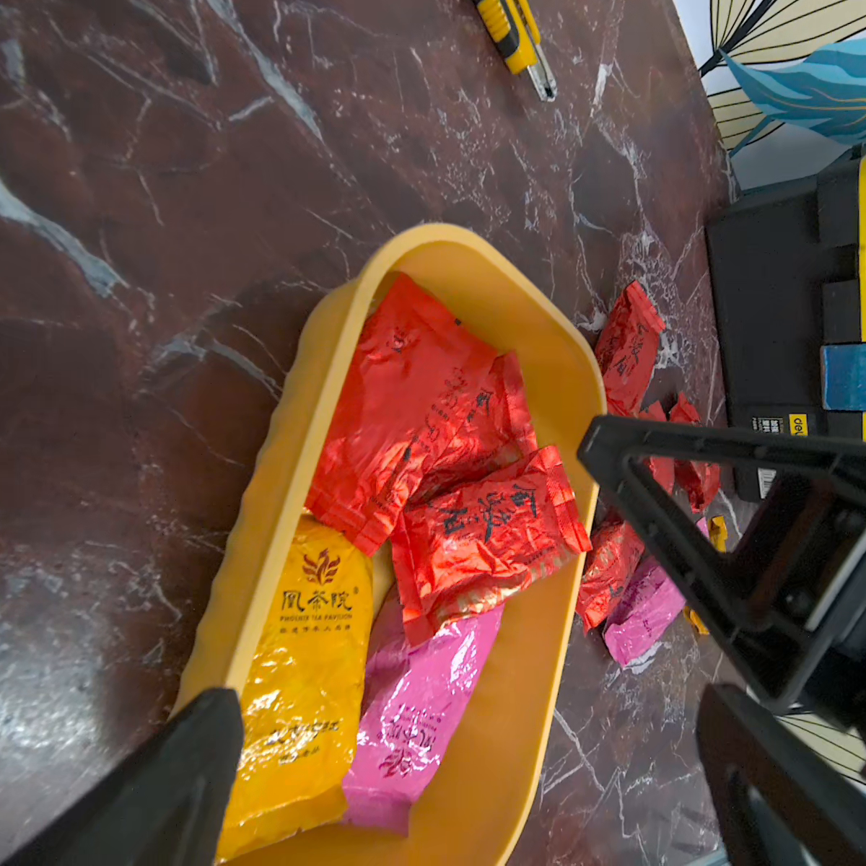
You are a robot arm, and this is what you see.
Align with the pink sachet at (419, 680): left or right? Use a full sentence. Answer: Compared with the jaws, the pink sachet at (419, 680) is off to the left.
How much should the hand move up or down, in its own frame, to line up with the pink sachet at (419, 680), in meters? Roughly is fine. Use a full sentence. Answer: For the arm to point straight at the pink sachet at (419, 680), its up/down shift in the gripper frame is 0.10m down.
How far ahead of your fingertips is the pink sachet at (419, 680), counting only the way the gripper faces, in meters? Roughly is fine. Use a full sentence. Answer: The approach depth from the fingertips to the pink sachet at (419, 680) is about 0.09m.
